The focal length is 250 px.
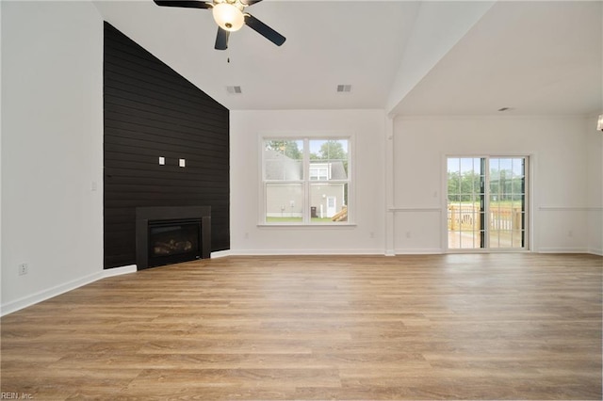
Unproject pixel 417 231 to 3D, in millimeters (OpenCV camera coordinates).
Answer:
(2292, 603, 5000)

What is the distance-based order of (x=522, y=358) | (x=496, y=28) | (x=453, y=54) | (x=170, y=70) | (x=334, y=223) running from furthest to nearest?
(x=334, y=223) > (x=170, y=70) > (x=453, y=54) > (x=496, y=28) > (x=522, y=358)

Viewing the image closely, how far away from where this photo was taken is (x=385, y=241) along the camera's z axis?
4930 mm

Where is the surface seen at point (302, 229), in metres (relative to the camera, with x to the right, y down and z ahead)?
(0.03, 0.57, 5.05)

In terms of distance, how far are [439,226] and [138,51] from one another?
594 centimetres

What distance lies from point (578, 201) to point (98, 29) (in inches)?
341

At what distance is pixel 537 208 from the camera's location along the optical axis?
16.6 feet

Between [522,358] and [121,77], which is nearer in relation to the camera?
[522,358]

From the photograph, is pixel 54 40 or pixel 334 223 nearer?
pixel 54 40

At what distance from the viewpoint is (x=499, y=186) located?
202 inches

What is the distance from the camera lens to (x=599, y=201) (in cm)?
488

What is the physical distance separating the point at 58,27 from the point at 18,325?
125 inches

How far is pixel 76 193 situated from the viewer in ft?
10.2

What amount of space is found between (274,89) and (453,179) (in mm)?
3901

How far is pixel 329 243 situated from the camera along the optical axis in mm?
5008

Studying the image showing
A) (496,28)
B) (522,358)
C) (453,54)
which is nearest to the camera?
(522,358)

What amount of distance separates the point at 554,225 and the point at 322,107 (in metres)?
5.16

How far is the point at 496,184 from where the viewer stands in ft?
16.8

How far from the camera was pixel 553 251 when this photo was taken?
5.02 meters

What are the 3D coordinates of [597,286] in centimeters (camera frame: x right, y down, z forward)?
(359, 105, 308)

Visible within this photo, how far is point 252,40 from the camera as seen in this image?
11.9 ft

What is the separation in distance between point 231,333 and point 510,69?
413 centimetres

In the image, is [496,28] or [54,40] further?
[54,40]
